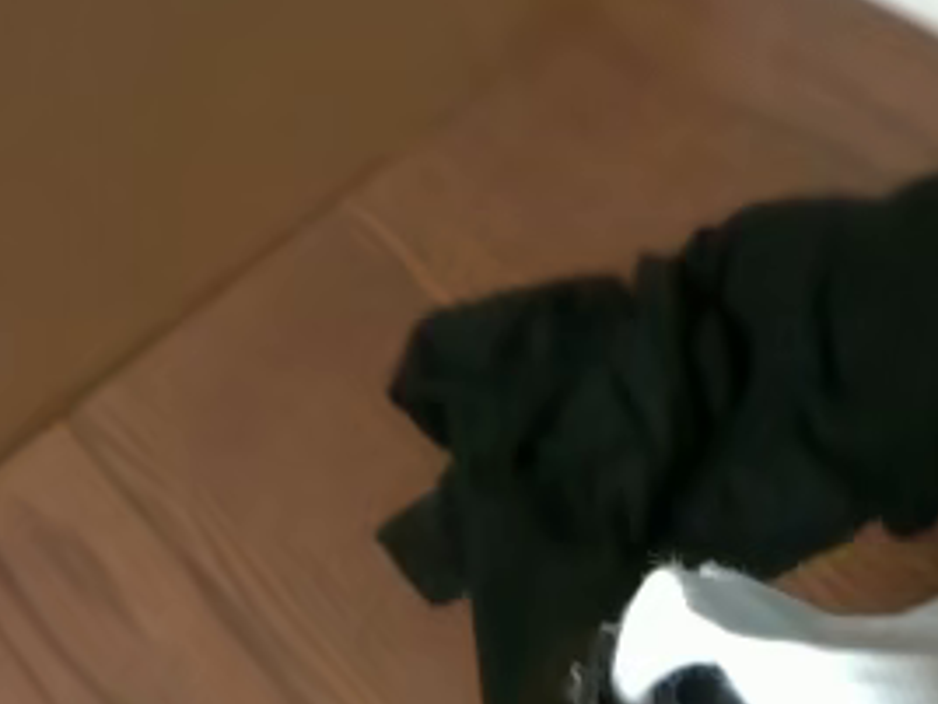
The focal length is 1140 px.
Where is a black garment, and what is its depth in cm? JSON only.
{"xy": [750, 401], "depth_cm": 55.8}
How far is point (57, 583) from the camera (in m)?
0.56
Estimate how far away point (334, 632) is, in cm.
53.9
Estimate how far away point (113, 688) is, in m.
0.53
